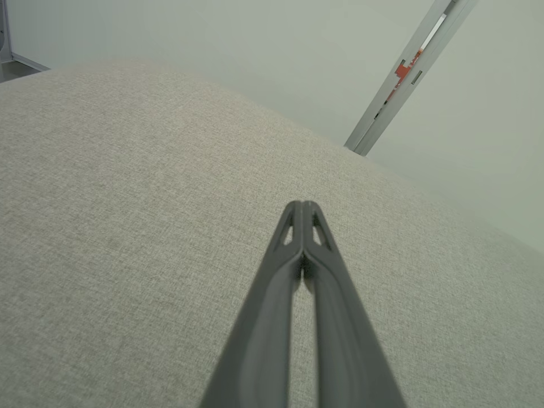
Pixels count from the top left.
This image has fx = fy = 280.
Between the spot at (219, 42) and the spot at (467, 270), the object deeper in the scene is the spot at (219, 42).
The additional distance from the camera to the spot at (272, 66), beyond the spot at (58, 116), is 43.1 cm.
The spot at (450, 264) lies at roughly 30.0 cm from the camera.
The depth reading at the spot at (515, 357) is 23.8 cm.
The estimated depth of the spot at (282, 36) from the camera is 64.0 cm.
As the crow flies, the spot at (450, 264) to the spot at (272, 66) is 60.3 cm.
